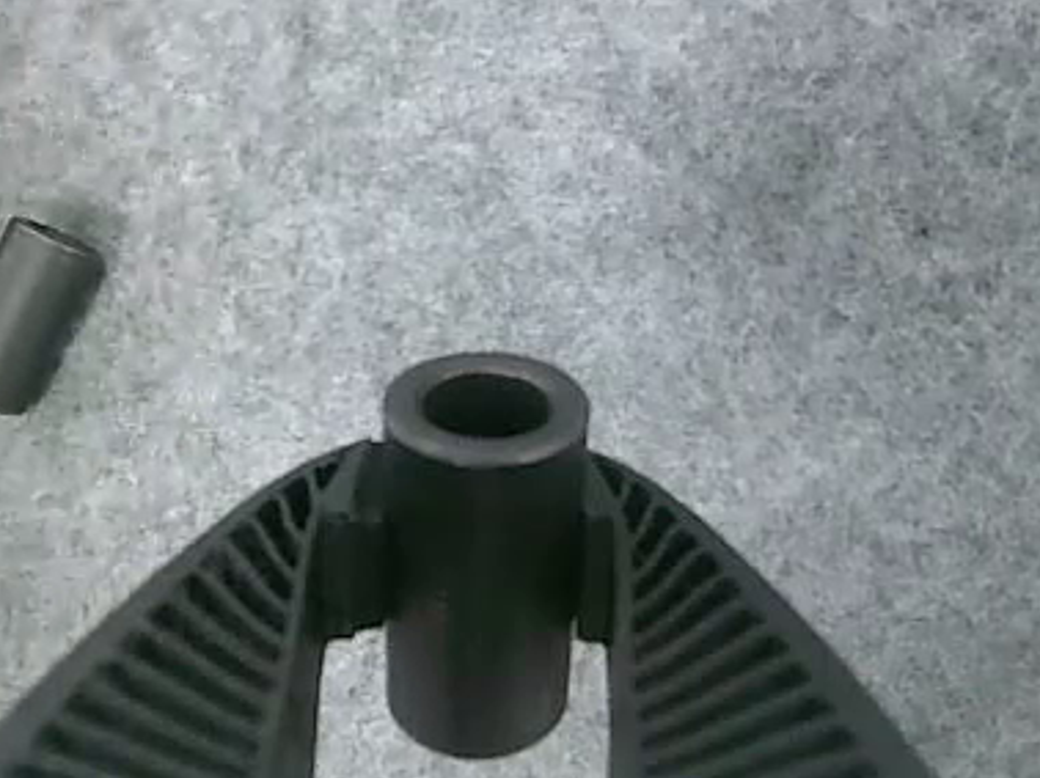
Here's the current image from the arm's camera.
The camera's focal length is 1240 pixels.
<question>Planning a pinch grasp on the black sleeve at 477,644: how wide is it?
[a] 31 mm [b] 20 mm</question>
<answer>b</answer>
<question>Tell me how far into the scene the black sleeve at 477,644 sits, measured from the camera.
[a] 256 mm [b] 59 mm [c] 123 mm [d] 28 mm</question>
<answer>c</answer>
